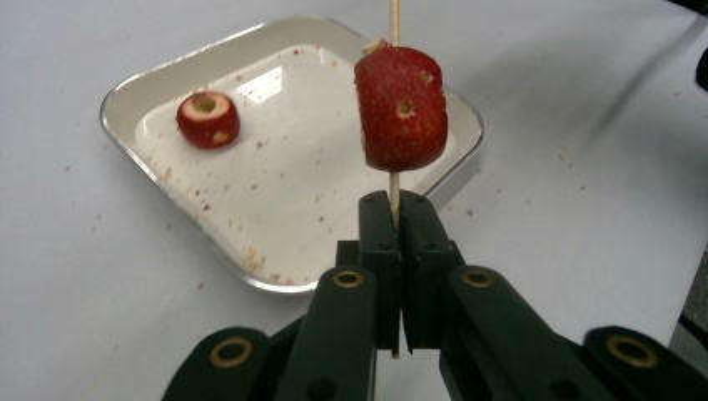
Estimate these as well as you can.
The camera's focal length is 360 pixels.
**To head to the red strawberry near [396, 71], should the white tray near [269, 191] move down or up in the image?
a) up b) down**
a)

**The gripper's maximum opening is 0.8 cm. Is the red strawberry near [396, 71] narrow enough to go between the fingers?
a) No b) Yes**
a)

**Taking the red strawberry near [396, 71] as the reference point, is the white tray near [269, 191] to the right or to the left in the picture?
a) right b) left**
b)

**With the red cored fruit near [207, 114] as reference, pick right or left: where is the red strawberry near [396, 71] in the image?
a) left b) right**
b)

**Is the red cored fruit near [207, 114] supposed to come closer to the camera or go farther from the camera to get to the red strawberry near [396, 71]?
a) farther b) closer**
b)

**Assess: is the red cored fruit near [207, 114] narrow enough for a finger spread of 1 cm?
a) No b) Yes**
a)

**Looking at the red strawberry near [396, 71], would the white tray near [269, 191] have to come closer to the camera or go farther from it to end up there?
a) closer b) farther**
a)

**Tell me whether the white tray near [269, 191] needs to go down or up in the image to reach the red cored fruit near [207, 114].
a) up b) down**
a)

